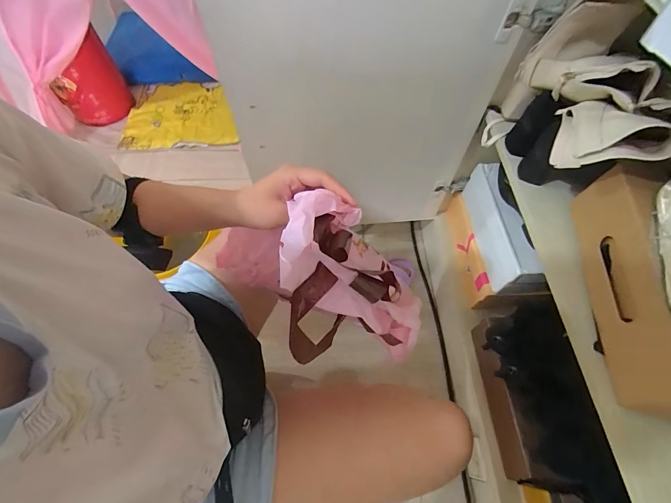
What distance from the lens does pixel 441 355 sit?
0.935 meters

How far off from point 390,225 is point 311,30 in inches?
24.68

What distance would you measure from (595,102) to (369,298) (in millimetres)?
449

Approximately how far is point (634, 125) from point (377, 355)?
812 mm

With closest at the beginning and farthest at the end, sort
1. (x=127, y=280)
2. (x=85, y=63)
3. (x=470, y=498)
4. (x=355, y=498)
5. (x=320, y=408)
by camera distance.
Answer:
(x=127, y=280) < (x=355, y=498) < (x=320, y=408) < (x=470, y=498) < (x=85, y=63)

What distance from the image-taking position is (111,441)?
0.241 metres

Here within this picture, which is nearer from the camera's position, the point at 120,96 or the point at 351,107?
the point at 351,107

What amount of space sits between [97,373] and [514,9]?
683 millimetres

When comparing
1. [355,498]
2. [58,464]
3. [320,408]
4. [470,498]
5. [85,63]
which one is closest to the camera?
[58,464]

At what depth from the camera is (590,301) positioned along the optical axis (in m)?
0.468

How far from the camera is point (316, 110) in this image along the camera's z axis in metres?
0.814

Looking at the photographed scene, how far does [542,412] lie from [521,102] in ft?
1.851

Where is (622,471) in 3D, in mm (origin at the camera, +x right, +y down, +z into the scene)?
(341, 261, 393)

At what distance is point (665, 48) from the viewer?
22.6cm

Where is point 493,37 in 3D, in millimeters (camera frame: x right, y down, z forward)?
(248, -335, 518)

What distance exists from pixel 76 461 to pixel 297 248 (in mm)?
206

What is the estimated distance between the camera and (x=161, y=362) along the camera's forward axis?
33.7 cm

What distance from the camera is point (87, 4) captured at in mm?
924

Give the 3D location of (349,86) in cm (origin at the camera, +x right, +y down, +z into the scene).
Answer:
(3.3, -37.6, 75.5)

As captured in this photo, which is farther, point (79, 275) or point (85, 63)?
point (85, 63)

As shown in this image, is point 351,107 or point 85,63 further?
point 85,63

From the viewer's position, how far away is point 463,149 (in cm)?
76.0

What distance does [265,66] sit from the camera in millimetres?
742
